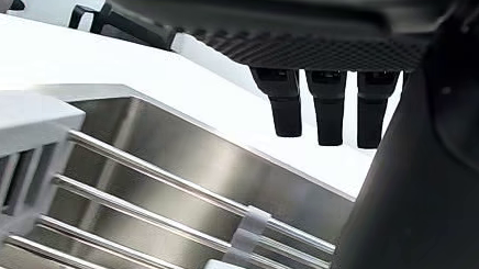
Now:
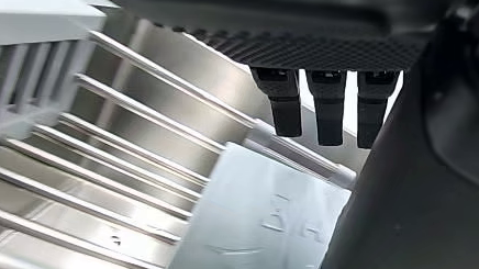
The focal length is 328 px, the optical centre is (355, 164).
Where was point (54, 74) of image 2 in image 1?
[29, 178]
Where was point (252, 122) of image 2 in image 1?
[244, 210]
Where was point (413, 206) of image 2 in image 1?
on the gripper
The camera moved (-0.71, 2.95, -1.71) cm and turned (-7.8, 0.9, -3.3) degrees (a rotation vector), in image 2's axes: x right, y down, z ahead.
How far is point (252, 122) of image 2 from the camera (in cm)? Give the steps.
Match in image 1: (244, 210)
Lens distortion: small
Without the rotation = (244, 210) rotated by (7.8, -0.9, 3.3) degrees = (238, 159)
Disparity in y = 159 − 122 = 37 px
Pixels from centre = 159 − 164 = -5 px
Depth = (focal length × move down − pixels from centre × move ahead) / disparity = (328 × 2.95 − (-5) × (-1.71)) / 37 = (967.6 − 8.55) / 37 = 959.05 / 37 = 25.9 cm
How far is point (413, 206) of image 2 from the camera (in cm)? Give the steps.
Match in image 1: it moves with the camera, so can't triangulate
Depth by eye ≈ 6.0 cm
